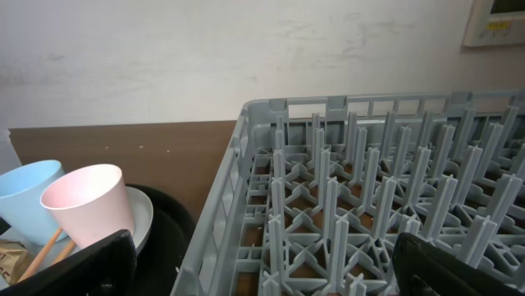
Query: Distance from the jaw tips to the grey rack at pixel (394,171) along the approach axis in centimeters? Just the number.
Result: 24.9
Query: How far across, left or right, is the pink cup from the jaws in centimeters? Just the number. Positive means right.
Result: -17.1
Query: Which side of the fingers is the grey rack on, and how far over in centimeters? Just the number. Positive means right.
Result: 18.4
